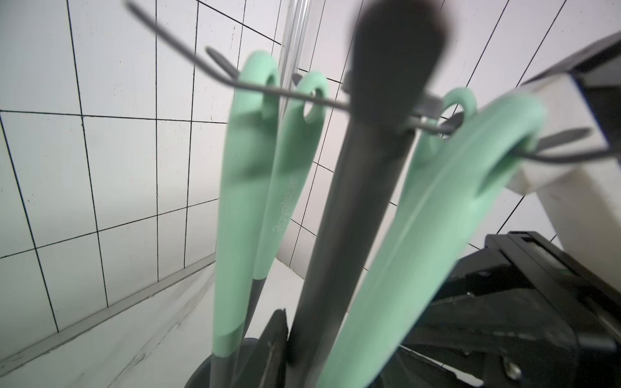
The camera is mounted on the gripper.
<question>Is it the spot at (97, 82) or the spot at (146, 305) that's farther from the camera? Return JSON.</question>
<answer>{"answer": "spot at (146, 305)"}</answer>
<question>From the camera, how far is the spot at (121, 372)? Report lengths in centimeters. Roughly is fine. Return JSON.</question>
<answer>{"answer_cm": 29}</answer>
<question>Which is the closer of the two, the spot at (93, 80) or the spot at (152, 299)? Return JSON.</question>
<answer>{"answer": "spot at (93, 80)"}</answer>
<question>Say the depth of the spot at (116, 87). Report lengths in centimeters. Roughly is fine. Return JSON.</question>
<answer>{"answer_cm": 28}</answer>
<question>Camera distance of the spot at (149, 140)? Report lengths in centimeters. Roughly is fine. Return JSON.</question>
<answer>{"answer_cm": 34}</answer>
